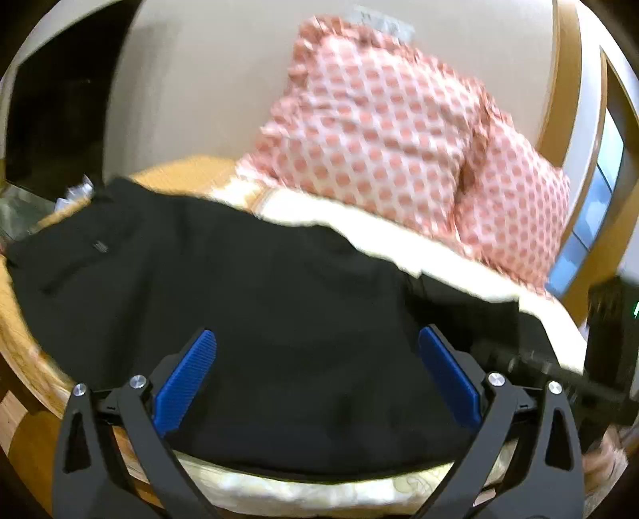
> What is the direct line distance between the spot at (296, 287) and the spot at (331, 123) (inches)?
Somewhere around 14.7 inches.
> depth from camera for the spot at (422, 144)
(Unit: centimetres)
Roughly 43.4 centimetres.
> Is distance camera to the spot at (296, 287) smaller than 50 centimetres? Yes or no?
Yes
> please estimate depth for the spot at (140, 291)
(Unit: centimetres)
Somewhere near 12.7 centimetres.
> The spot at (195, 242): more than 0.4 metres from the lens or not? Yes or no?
No
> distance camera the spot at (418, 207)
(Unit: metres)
Roughly 0.470 metres.
